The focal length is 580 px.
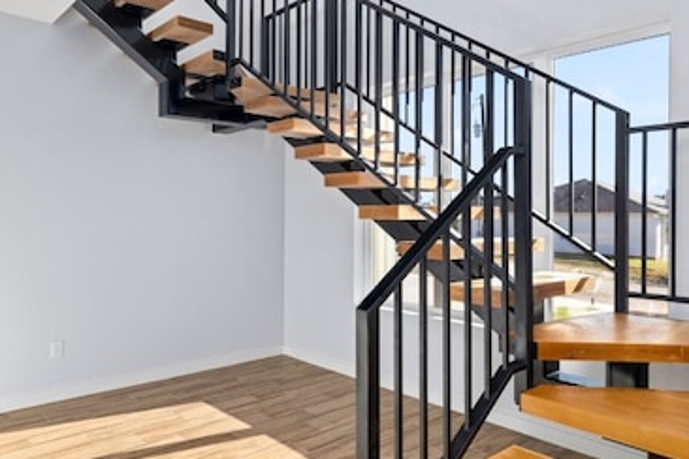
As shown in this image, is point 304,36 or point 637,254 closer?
point 637,254

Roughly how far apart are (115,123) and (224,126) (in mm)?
900

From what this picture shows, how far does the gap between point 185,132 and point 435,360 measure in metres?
2.65

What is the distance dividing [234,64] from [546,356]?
257 centimetres

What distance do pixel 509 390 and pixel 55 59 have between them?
381 cm

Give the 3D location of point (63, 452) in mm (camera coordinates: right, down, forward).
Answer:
(-1599, 1261, 3160)

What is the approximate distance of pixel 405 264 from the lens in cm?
171

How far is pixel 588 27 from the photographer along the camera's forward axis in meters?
3.39

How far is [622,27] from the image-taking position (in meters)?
3.26

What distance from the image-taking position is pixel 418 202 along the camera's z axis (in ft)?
9.61

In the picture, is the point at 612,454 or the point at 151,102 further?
the point at 151,102

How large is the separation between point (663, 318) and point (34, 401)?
12.5ft

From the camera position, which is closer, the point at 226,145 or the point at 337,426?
the point at 337,426

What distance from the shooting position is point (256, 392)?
14.1 feet

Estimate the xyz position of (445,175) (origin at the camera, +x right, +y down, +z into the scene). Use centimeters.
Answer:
(65, -36, 393)

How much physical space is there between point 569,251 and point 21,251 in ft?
11.6

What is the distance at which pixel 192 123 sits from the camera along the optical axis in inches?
184

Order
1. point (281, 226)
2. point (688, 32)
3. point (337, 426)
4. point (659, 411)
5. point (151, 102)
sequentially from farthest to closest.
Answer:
point (281, 226), point (151, 102), point (337, 426), point (688, 32), point (659, 411)

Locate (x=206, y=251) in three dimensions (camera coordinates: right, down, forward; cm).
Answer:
(-119, 18, 484)

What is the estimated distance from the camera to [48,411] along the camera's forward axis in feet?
12.3

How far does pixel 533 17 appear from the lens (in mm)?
3617

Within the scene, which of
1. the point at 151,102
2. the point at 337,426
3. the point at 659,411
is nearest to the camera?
the point at 659,411

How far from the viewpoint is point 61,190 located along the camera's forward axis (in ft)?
12.9
